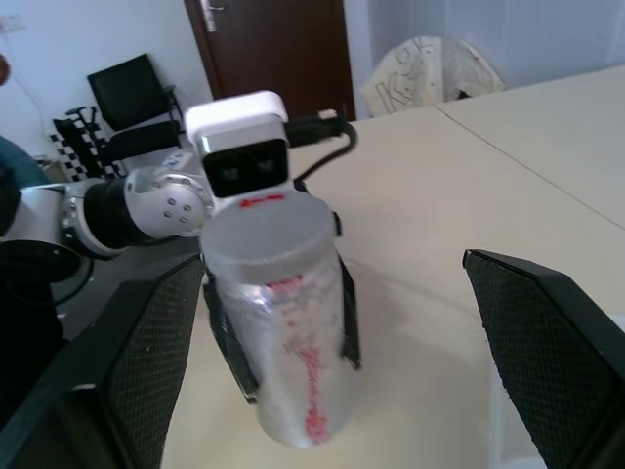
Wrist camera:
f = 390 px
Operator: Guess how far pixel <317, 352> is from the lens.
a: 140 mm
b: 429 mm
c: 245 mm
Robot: a
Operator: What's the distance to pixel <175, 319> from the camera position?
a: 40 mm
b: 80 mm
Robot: b
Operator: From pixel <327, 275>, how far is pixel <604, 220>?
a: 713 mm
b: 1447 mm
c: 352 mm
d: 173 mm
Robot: c
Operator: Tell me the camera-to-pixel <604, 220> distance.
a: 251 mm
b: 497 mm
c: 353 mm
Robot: c
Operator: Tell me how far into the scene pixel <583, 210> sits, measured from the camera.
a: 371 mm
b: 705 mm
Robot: a
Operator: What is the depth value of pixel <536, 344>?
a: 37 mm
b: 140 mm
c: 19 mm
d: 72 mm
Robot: d
